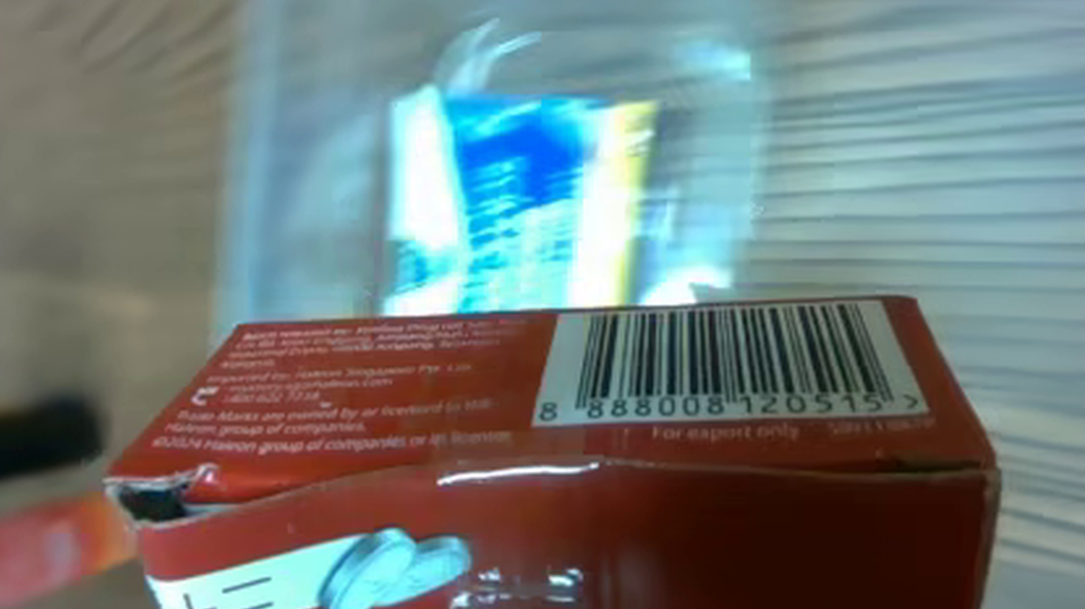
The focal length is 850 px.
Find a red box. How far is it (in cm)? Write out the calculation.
Pixel: (568, 547)
Edges: (145, 559), (990, 549)
Apparent size = sqrt((990 - 145)^2 + (559 - 549)^2) = 845 px
True size: about 5.8 cm
Depth = focal length * true size / apparent size = 850 * 5.8 / 845 = 5.8 cm
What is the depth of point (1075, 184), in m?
0.25
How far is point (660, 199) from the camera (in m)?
0.29
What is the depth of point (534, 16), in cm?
30.4
